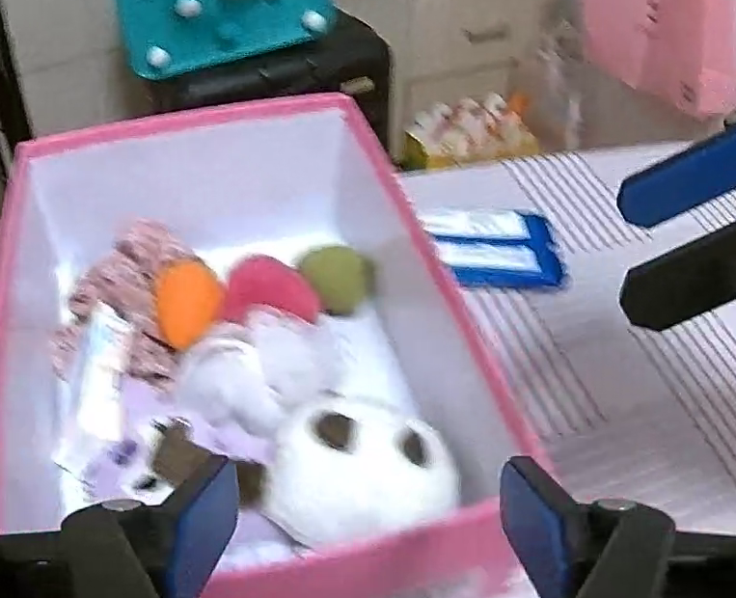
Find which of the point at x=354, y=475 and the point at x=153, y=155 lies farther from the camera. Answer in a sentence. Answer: Out of the point at x=354, y=475 and the point at x=153, y=155, the one further from the camera is the point at x=153, y=155.
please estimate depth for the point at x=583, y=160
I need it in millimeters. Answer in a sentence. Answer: The camera is separated from the point at x=583, y=160 by 572mm.
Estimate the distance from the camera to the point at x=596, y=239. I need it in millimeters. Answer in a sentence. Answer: The image puts the point at x=596, y=239 at a depth of 499mm.
